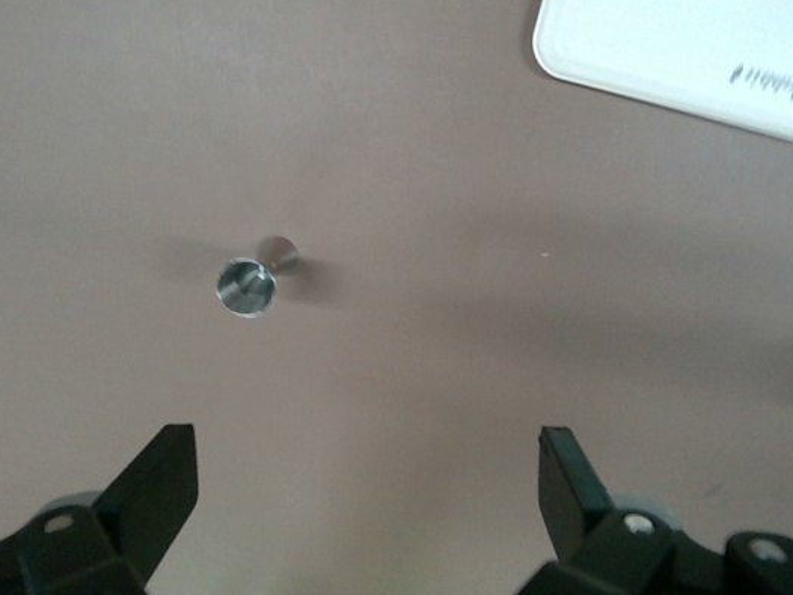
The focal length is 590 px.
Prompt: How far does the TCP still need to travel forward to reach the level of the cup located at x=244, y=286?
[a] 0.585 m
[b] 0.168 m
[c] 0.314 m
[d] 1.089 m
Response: c

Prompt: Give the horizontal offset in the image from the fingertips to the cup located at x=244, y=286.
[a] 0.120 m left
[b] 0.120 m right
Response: a

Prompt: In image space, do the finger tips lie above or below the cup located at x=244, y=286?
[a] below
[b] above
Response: a

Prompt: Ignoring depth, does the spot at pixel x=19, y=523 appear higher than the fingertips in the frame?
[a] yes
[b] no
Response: b

